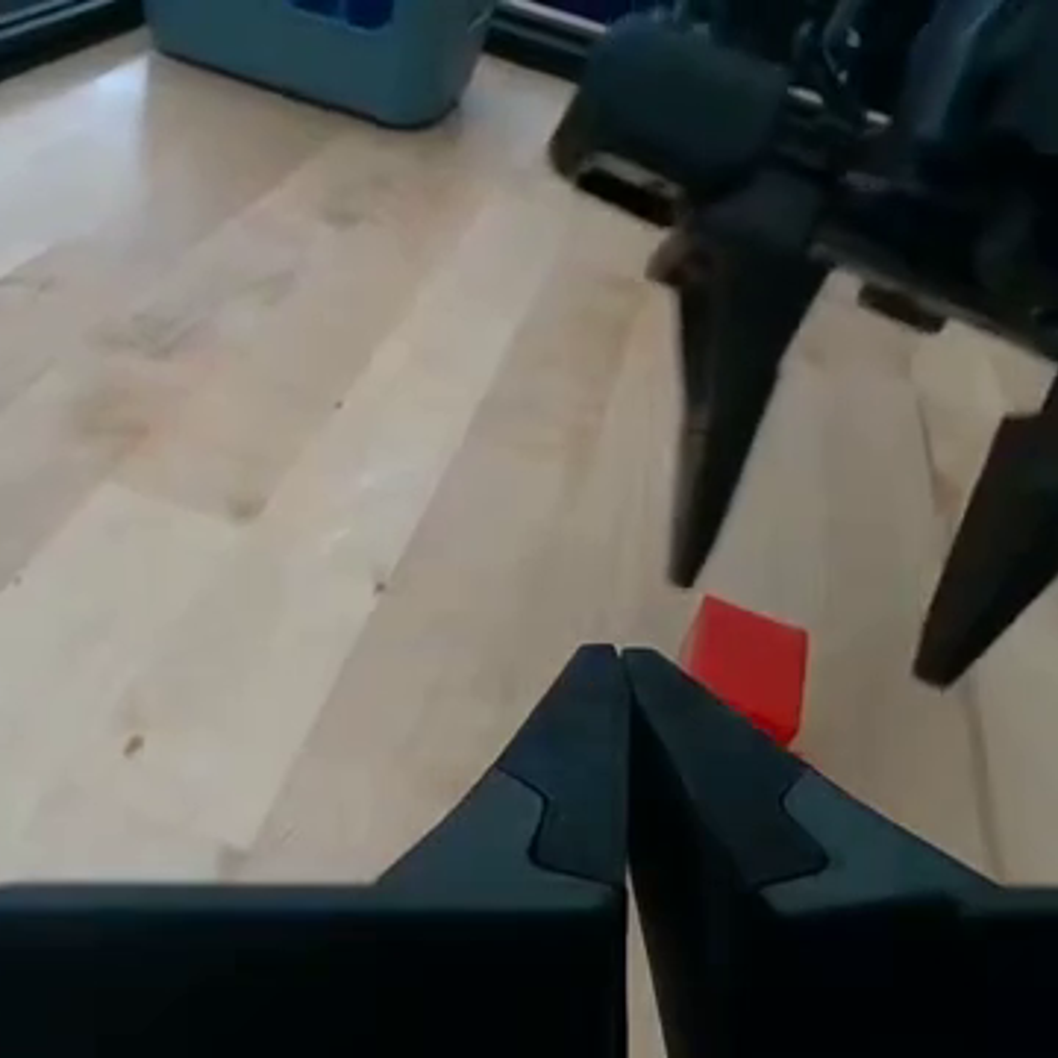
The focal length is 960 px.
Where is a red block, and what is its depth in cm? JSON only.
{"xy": [742, 650], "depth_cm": 26.2}
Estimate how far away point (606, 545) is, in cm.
32.5
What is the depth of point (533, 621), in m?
0.291
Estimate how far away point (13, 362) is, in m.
0.323
